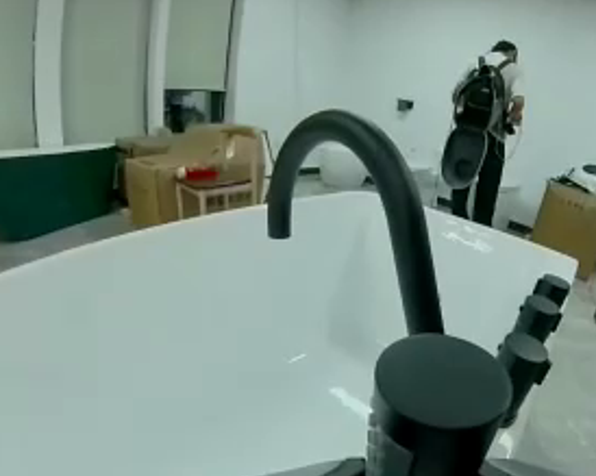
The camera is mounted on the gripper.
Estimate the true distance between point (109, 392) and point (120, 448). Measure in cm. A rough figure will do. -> 14 cm
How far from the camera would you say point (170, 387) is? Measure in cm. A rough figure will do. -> 74 cm
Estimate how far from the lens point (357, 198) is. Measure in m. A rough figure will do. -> 1.11 m
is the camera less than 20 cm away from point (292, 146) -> no
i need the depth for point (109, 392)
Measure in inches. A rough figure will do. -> 26 in
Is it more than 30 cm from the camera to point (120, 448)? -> yes
